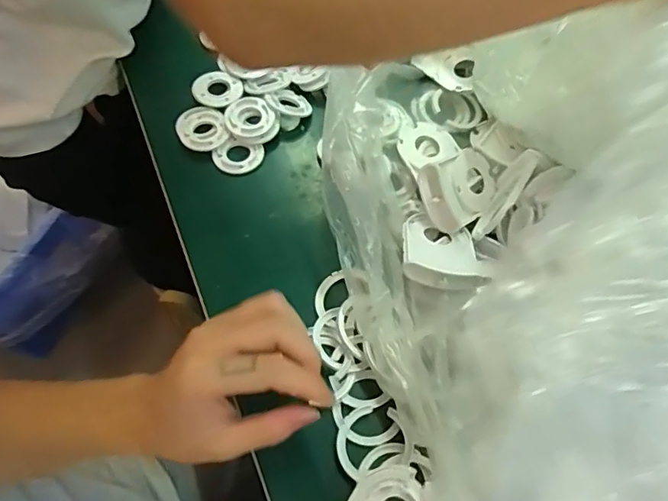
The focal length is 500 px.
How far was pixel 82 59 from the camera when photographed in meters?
0.47

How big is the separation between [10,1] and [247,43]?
0.25 meters

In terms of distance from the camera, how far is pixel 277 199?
43.5 cm

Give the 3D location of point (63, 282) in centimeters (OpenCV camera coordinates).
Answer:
(-59.2, 7.0, 112.3)

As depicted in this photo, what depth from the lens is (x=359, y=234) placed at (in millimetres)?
359

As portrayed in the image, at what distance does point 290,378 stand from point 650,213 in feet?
0.67

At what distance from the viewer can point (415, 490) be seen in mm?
268

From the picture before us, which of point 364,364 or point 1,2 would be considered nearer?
point 364,364

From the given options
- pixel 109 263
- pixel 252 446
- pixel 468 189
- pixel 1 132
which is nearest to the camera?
pixel 252 446

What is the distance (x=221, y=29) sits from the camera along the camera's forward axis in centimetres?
29.8

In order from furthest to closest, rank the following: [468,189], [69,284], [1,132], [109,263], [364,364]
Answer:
[109,263] → [69,284] → [1,132] → [468,189] → [364,364]

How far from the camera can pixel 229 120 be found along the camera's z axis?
1.488 feet

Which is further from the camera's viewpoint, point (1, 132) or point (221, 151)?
point (1, 132)

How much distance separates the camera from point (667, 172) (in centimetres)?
24.0

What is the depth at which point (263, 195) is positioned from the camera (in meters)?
0.44

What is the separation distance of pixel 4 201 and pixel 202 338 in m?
1.12

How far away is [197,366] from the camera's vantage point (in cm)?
27.5

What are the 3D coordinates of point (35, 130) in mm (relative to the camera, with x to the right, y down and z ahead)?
(-299, -121, 515)

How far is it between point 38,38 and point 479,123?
0.41m

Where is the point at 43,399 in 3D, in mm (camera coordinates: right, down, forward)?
(-195, 100, 345)

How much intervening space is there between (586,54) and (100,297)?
4.045 feet

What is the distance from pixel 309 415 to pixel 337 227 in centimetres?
13.7
